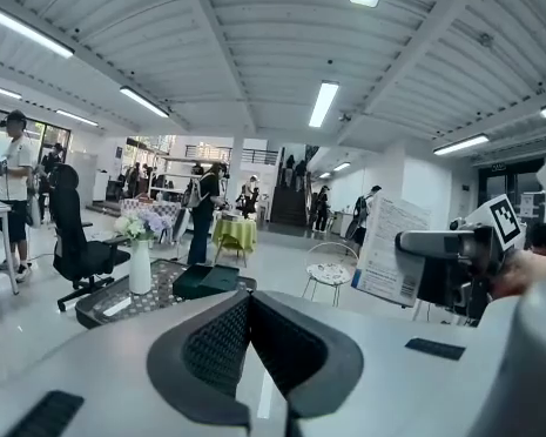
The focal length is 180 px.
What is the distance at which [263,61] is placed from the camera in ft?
5.86

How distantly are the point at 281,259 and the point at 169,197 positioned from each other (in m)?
3.27

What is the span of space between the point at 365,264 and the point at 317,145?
4.45 metres

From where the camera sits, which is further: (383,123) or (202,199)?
(383,123)

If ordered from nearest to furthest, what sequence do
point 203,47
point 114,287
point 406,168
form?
point 114,287 < point 203,47 < point 406,168

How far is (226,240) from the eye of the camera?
8.975 feet

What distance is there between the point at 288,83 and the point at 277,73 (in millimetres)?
291

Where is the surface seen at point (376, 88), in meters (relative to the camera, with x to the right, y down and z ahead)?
(1.493, -1.763, 1.954)

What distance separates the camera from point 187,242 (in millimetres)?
3375

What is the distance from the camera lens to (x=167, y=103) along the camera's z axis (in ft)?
9.20

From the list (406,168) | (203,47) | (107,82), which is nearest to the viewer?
(203,47)

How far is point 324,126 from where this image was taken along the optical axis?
3636 mm

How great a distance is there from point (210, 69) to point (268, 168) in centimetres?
312.5

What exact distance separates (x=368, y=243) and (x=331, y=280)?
1568 millimetres

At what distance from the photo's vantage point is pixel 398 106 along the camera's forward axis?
2.30 meters

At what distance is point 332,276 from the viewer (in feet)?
5.49

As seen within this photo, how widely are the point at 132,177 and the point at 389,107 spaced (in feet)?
21.93

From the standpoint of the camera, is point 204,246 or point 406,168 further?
point 406,168

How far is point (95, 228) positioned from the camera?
2734mm

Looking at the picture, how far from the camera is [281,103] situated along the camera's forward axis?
2.89 metres

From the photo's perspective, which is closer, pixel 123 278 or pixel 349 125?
pixel 123 278

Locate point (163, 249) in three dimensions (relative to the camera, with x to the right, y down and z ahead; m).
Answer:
(-1.902, 0.579, 2.767)

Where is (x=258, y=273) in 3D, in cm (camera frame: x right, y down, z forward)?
(-20.6, 83.7, 266.0)
